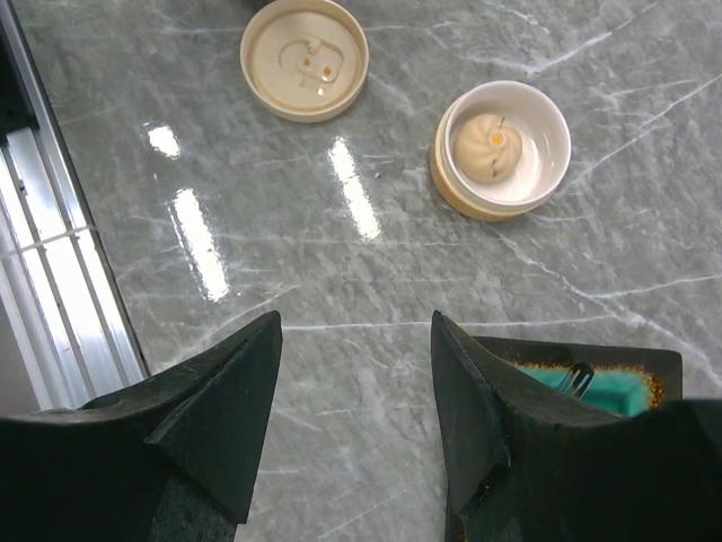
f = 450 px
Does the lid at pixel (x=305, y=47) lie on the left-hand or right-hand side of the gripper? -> My answer: left.
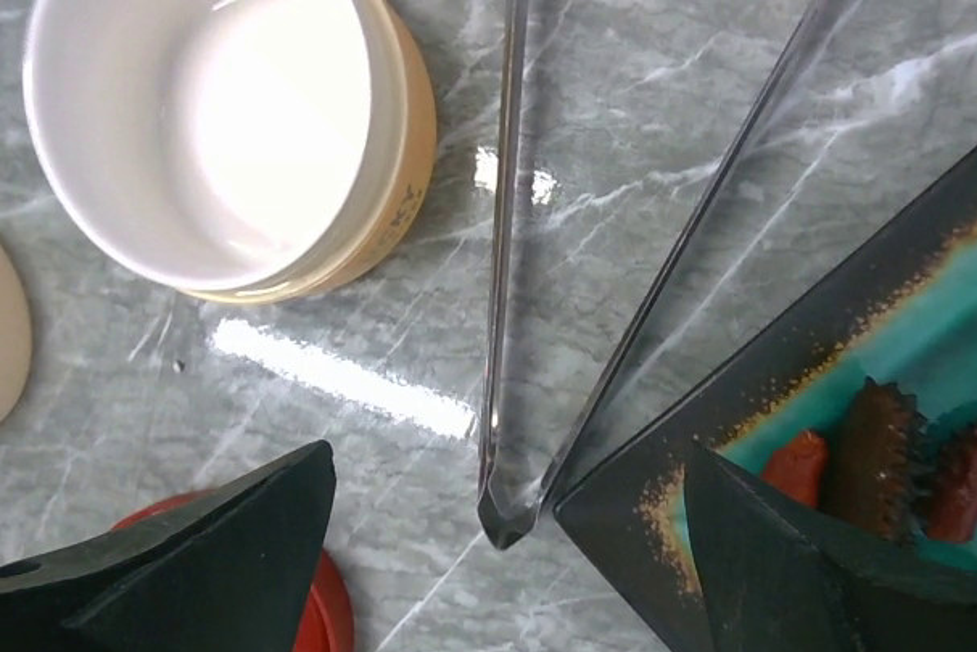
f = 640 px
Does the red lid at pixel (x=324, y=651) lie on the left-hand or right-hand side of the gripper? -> My answer: left.
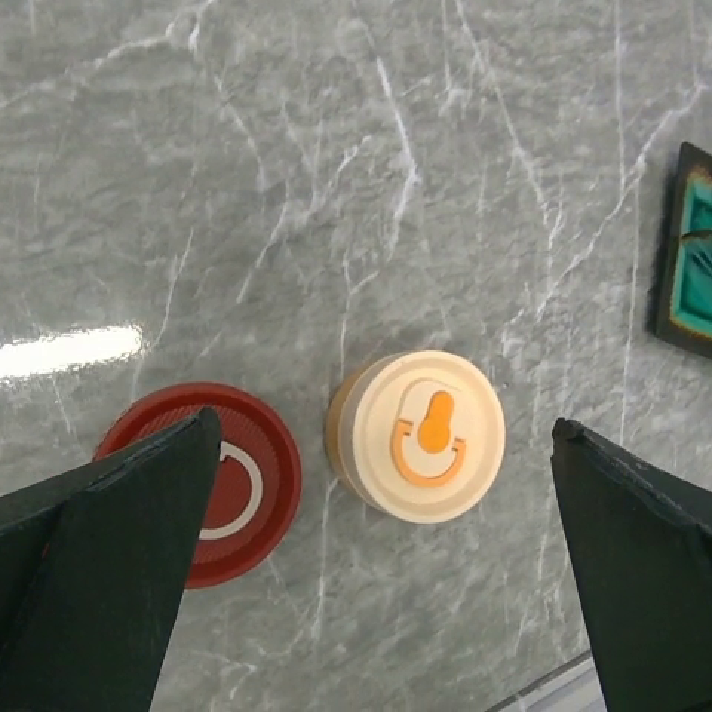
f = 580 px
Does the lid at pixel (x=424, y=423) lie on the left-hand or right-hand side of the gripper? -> My answer: right.
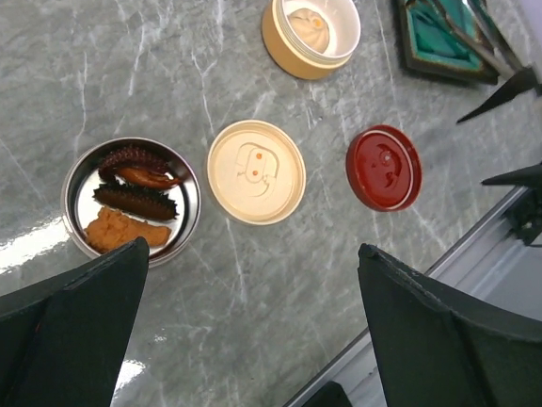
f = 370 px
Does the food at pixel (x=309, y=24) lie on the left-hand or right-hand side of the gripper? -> My answer: right.
